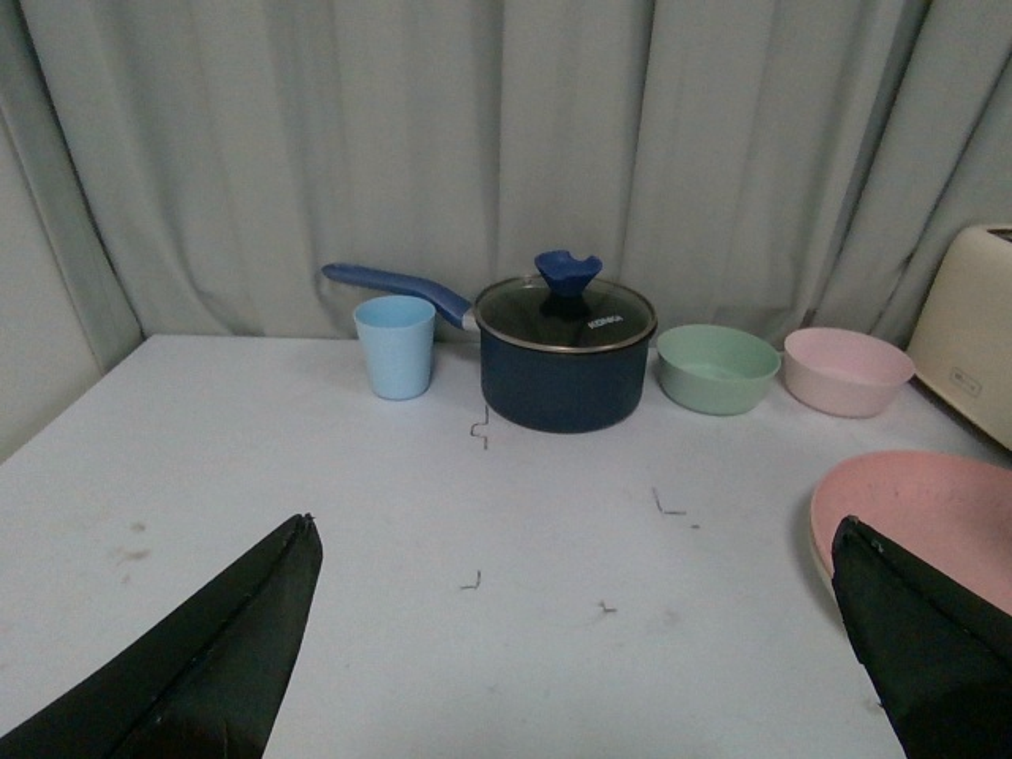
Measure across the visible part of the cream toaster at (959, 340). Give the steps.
True span ≈ 17.1 cm
Edge pixels: (959, 234), (959, 411)
Span in pixels = 411 - 234 = 177 px
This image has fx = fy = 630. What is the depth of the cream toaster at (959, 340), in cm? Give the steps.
Depth = focal length * true span / span in pixels = 630 * 17.1 / 177 = 60.9 cm
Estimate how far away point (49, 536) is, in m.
0.462
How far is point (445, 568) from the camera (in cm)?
44.0
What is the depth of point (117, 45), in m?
0.533
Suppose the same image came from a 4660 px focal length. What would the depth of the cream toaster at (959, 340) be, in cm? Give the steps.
Depth = focal length * true span / span in pixels = 4660 * 17.1 / 177 = 450.2 cm
